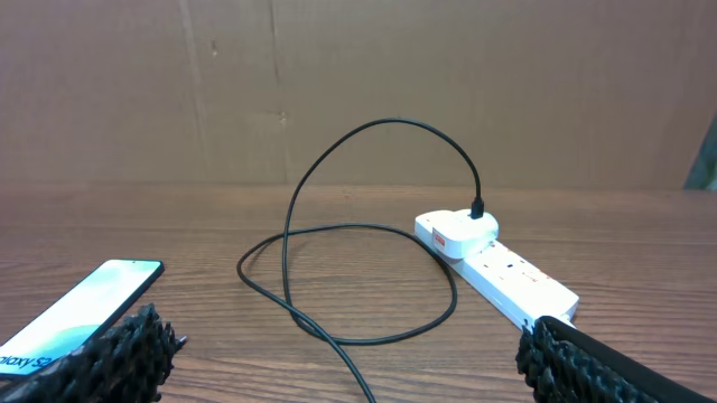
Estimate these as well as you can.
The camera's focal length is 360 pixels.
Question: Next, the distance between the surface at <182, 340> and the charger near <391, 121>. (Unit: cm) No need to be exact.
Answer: 41

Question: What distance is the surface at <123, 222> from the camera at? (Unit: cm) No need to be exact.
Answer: 54

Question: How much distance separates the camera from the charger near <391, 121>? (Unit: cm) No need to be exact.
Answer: 57

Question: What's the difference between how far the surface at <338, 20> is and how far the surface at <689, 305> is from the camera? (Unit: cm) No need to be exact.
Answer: 18

